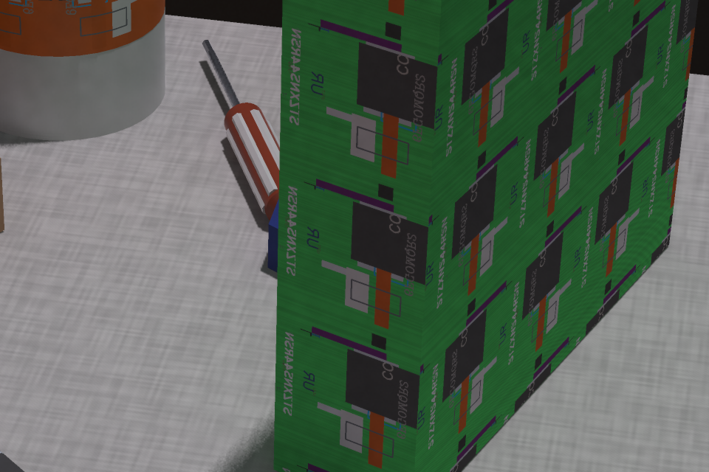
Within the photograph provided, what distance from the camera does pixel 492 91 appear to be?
808mm

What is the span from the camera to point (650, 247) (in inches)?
39.10

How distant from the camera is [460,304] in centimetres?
84.0

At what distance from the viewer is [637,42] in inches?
35.83

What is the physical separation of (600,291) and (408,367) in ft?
0.494

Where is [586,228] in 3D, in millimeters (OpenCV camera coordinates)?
(83, -3, 923)

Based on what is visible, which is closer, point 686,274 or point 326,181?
point 326,181

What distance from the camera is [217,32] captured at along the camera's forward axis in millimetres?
1148

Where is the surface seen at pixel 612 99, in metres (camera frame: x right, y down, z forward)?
(0.091, -0.048, 0.905)

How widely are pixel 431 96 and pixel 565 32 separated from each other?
0.300 ft

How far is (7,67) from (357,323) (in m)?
0.280

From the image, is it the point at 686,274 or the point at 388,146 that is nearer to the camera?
the point at 388,146

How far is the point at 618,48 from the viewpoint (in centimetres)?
89.5

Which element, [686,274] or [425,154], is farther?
[686,274]

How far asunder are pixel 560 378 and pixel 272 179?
152 mm

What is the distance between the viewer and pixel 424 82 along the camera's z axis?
771mm

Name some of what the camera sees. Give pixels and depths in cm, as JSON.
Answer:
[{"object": "screwdriver", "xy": [251, 141], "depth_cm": 103.6}]

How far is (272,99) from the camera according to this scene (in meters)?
1.100
